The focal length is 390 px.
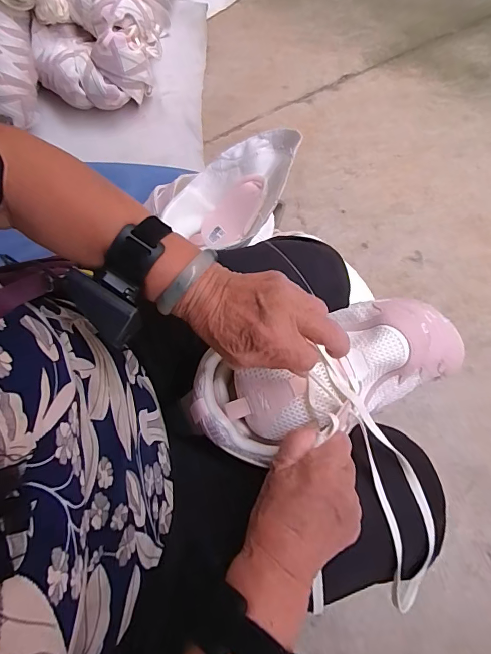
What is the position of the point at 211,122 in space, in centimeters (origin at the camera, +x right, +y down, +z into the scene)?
(-9.4, -56.1, 98.6)

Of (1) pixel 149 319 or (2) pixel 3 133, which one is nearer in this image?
(2) pixel 3 133

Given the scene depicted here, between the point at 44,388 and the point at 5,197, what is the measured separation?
14.4 centimetres

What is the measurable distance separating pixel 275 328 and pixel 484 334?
74.3 centimetres

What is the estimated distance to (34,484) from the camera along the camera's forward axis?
235 millimetres

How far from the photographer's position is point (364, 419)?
1.277 ft

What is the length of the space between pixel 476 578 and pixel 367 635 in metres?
0.202

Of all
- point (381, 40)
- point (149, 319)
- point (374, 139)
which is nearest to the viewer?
point (149, 319)

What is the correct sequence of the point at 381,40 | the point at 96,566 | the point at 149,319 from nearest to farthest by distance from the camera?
the point at 96,566, the point at 149,319, the point at 381,40

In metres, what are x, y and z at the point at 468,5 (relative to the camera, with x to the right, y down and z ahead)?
(0.691, -1.010, 1.163)

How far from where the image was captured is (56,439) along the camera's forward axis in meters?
0.250

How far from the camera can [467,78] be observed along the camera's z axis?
1.070 metres

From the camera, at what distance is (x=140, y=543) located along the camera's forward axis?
1.079 ft

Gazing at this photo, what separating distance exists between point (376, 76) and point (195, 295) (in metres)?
1.101

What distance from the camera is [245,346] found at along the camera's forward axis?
295 mm

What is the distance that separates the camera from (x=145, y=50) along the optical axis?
847 millimetres

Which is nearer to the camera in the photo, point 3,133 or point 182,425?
point 3,133

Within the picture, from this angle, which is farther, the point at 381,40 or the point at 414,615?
the point at 381,40

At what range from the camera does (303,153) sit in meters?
0.975

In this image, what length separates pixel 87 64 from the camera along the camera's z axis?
0.841 metres

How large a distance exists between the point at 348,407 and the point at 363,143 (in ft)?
2.774

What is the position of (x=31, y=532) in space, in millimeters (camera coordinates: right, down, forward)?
(-121, 111, 229)

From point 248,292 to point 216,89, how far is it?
0.963m
